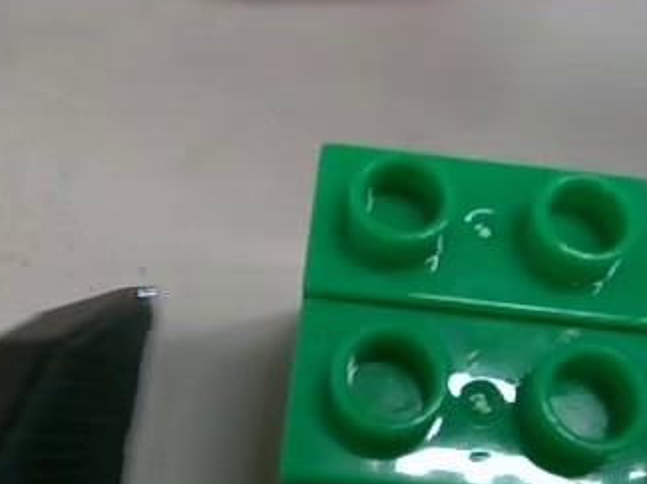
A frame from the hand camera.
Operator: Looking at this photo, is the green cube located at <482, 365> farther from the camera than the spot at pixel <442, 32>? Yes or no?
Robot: no
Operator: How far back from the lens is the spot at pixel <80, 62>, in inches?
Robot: 4.9 in
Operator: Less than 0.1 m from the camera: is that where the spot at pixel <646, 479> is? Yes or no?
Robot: yes
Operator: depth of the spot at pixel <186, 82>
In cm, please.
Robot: 12.5 cm
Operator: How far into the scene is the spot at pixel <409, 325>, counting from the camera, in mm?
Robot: 73 mm
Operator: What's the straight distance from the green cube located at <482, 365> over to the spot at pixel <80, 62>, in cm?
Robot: 8.4 cm
